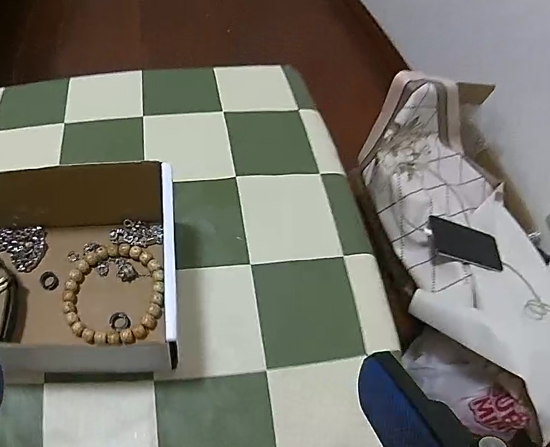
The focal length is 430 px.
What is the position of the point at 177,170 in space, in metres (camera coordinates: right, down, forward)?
(-0.080, -0.044, 0.347)

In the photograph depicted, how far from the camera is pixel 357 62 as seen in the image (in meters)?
1.23

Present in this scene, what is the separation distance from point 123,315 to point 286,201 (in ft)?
0.52

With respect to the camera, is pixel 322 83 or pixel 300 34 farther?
pixel 300 34

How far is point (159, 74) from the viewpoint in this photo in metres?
0.41

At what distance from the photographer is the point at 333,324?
302 mm

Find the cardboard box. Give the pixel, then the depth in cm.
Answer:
(37, 354), 19.9 cm

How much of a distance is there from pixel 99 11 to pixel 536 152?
1.28m

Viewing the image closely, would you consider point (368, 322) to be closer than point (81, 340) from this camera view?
No

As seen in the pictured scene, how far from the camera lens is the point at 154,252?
0.30m

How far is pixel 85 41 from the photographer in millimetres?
1087

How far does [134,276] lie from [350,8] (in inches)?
54.58

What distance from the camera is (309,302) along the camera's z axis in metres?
0.31

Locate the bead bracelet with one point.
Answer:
(114, 295)

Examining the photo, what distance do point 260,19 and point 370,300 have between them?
1191mm

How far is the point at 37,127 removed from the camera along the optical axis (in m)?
0.35

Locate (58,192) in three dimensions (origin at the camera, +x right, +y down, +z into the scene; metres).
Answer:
(-0.146, -0.022, 0.265)

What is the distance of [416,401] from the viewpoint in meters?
0.09

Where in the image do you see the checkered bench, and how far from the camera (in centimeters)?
[218, 420], 25.1 centimeters

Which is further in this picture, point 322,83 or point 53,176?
point 322,83
